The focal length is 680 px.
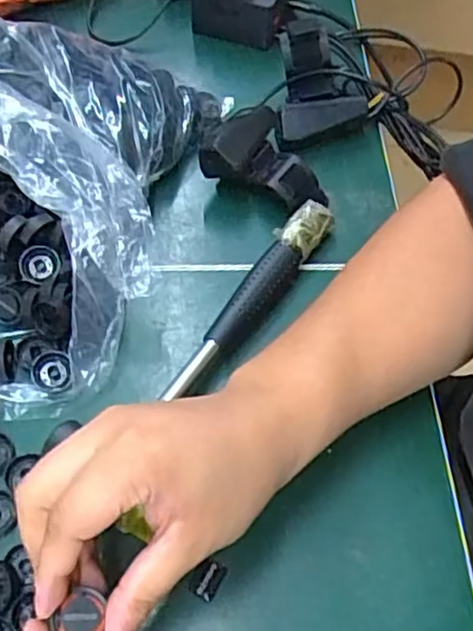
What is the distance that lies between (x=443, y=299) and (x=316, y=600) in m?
0.177

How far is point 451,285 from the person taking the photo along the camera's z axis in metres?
0.390

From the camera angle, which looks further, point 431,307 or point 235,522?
point 431,307

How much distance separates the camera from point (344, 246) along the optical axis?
48.9cm

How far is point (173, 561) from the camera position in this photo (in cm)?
29.5

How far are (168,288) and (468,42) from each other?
3.325ft

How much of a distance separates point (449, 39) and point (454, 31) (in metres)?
0.016

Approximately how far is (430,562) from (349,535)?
0.044 m

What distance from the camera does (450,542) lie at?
37.7cm

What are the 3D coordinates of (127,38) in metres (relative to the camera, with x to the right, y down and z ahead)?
(-0.098, -0.248, 0.595)

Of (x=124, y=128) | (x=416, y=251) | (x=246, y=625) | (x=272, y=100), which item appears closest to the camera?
(x=246, y=625)

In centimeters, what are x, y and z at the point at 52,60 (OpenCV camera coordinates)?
(-13.4, -18.6, 48.3)

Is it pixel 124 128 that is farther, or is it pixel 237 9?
pixel 237 9

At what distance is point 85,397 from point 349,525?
0.172m

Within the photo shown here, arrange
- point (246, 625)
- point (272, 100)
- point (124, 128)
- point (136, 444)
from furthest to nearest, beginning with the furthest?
point (272, 100)
point (124, 128)
point (246, 625)
point (136, 444)

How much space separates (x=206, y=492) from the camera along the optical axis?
293 millimetres

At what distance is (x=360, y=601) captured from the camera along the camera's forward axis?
36.3 centimetres

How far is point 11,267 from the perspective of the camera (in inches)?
17.74

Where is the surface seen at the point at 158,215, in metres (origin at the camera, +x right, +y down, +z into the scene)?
(-0.058, -0.074, 0.501)

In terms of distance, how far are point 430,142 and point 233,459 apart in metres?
0.351

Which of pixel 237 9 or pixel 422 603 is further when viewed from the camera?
pixel 237 9

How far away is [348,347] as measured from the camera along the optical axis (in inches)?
13.93

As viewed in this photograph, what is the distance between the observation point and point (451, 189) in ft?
1.367
